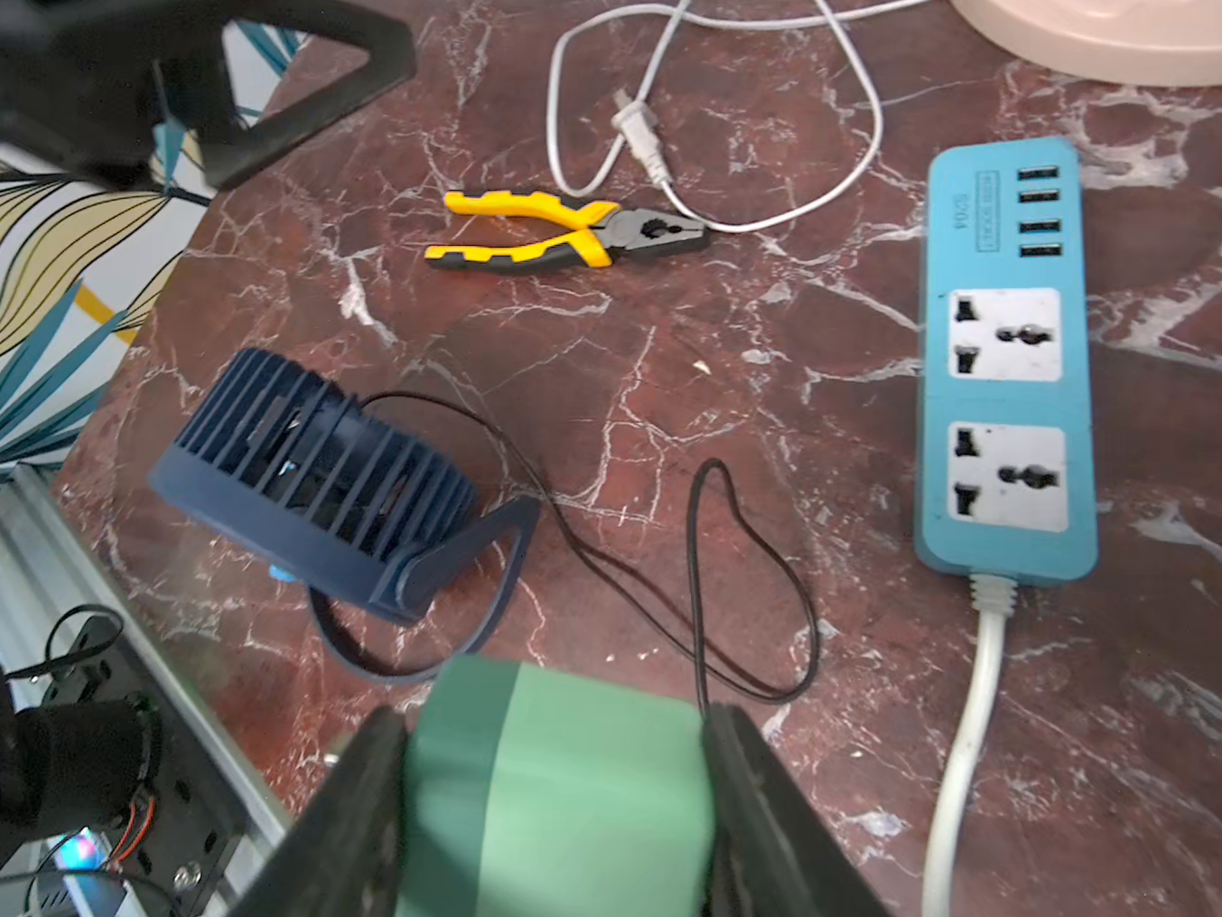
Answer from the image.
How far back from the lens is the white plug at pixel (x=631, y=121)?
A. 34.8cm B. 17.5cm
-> A
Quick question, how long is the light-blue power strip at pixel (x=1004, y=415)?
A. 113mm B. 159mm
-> B
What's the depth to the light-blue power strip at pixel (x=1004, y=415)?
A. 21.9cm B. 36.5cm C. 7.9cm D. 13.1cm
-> A
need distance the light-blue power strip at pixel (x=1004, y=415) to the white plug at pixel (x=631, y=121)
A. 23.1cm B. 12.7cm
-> A
